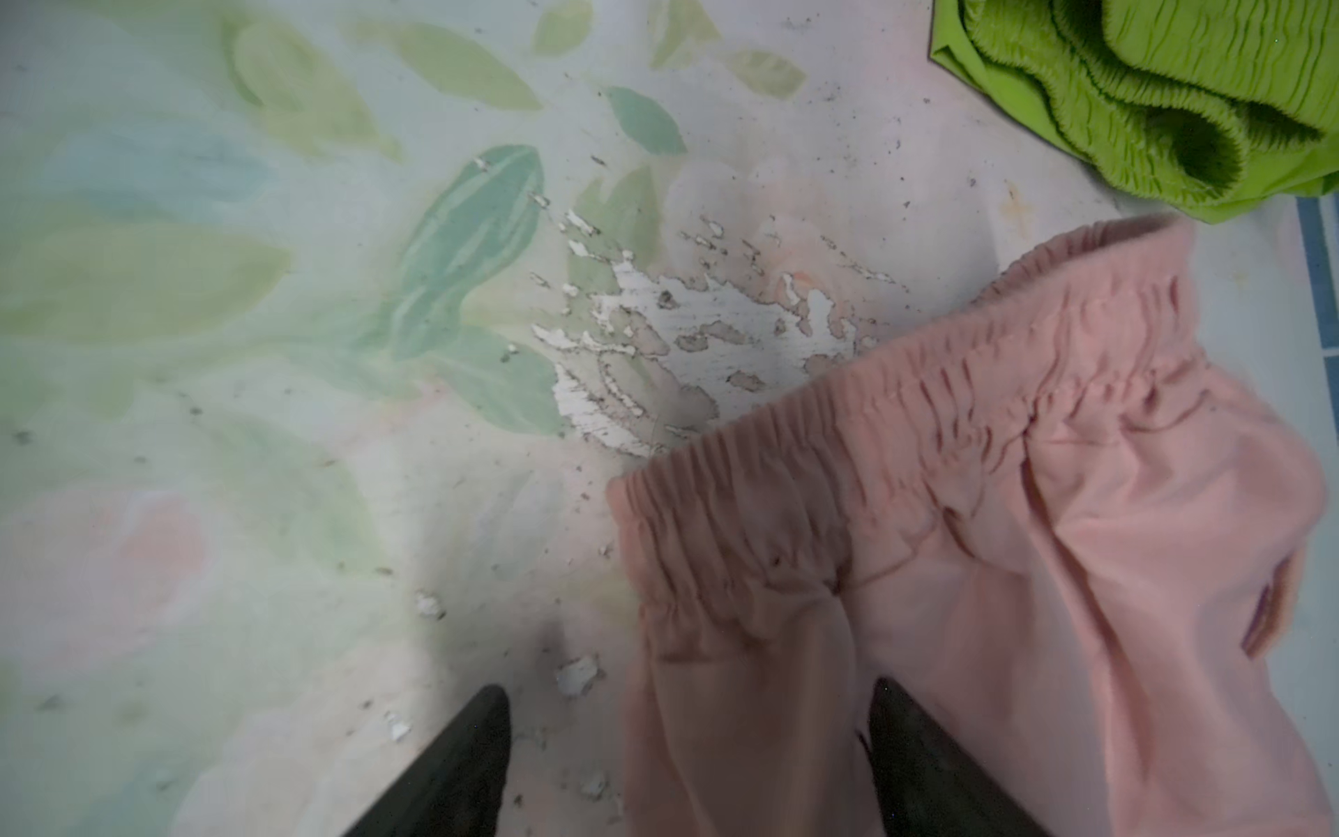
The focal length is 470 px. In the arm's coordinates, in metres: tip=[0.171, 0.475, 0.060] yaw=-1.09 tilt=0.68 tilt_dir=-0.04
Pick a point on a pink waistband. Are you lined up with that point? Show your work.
Pink waistband: pixel (834, 448)
Spot straight below the gripper: (621, 645)
Gap right in the image ≈ 0.045 m
Gap up in the image ≈ 0.049 m
Image right, in the arm's axes = (cos(yaw), sin(yaw)) = (cos(-1.09), sin(-1.09)) = (0.462, -0.887)
Image up, in the arm's axes = (-sin(yaw), cos(yaw)) = (0.887, 0.462)
Move = gap right · image right + gap up · image up = 0.045 · (0.462, -0.887) + 0.049 · (0.887, 0.462) = (0.064, -0.017) m
Target = tip + move = (0.171, 0.475) + (0.064, -0.017) = (0.235, 0.458) m
Length of the move = √(0.064² + (-0.017)²) = 0.066 m
Lined up (within 0.02 m)? 0.066 ≥ 0.02, so no
